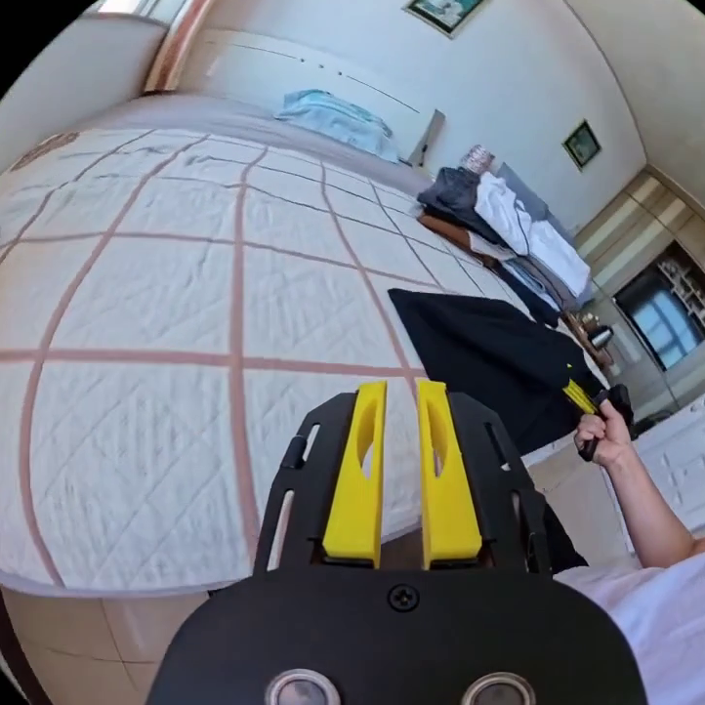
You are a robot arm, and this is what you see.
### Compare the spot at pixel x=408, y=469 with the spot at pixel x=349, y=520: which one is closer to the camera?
spot at pixel x=349, y=520

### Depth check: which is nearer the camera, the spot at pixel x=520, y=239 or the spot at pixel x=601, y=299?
spot at pixel x=520, y=239

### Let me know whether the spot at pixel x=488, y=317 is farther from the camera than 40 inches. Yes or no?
No

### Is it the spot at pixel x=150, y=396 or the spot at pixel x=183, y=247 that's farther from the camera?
spot at pixel x=183, y=247

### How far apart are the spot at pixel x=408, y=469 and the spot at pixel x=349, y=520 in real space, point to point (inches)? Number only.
9.4

